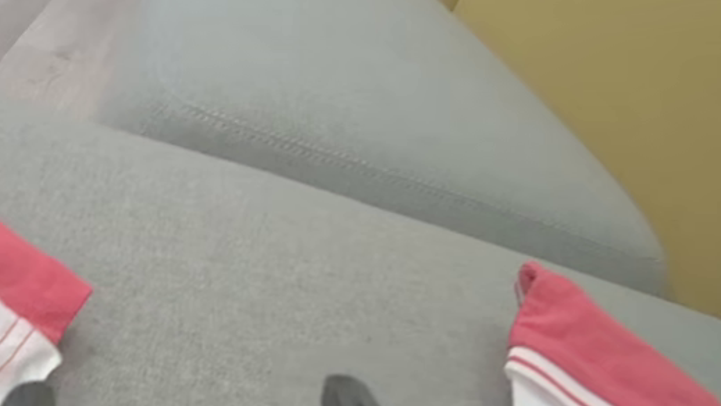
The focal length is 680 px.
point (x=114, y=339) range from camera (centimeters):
22.1
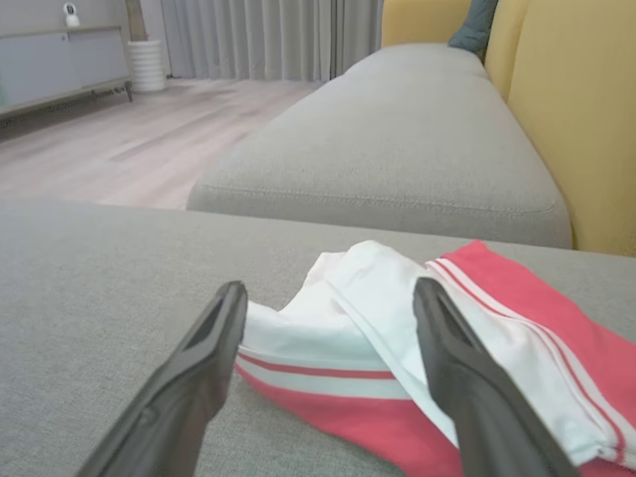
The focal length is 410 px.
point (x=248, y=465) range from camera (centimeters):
17.5
